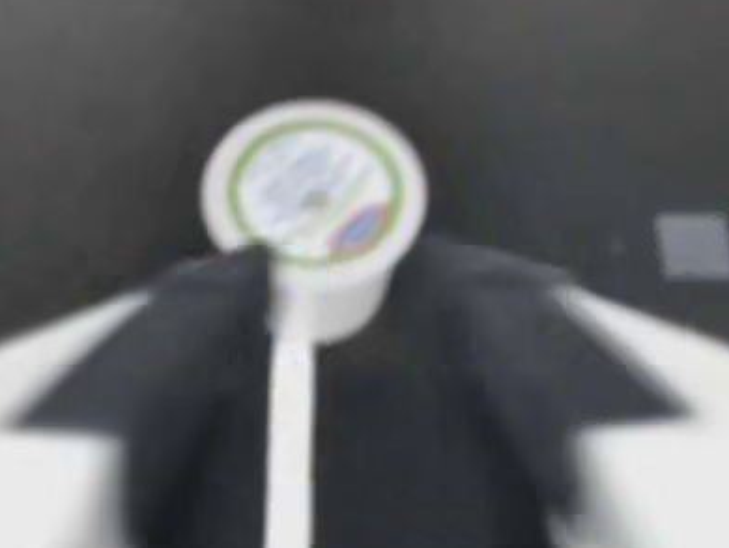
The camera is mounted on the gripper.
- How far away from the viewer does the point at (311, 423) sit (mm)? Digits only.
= 289
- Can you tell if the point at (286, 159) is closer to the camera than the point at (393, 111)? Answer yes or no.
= yes
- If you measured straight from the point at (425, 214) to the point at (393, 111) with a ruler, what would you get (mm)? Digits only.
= 35
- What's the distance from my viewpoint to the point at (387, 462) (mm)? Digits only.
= 285
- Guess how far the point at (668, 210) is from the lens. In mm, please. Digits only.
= 322
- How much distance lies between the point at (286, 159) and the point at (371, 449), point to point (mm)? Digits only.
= 72
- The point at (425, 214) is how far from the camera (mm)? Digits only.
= 319
